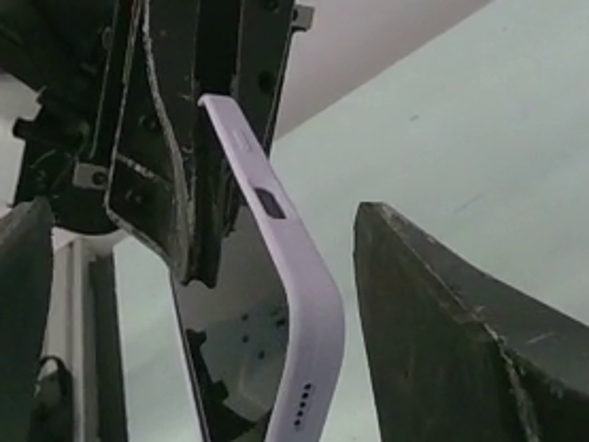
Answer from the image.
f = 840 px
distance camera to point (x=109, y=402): 27.3in.
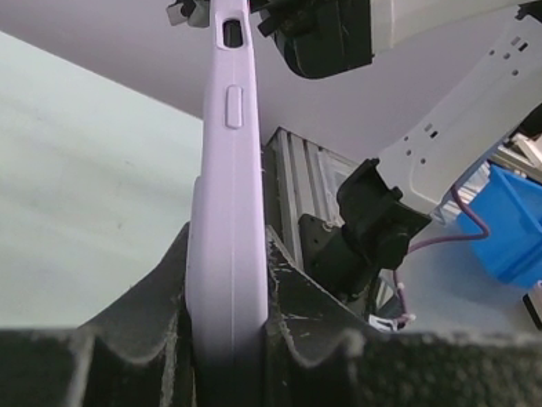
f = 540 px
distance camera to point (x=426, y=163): 20.1in.
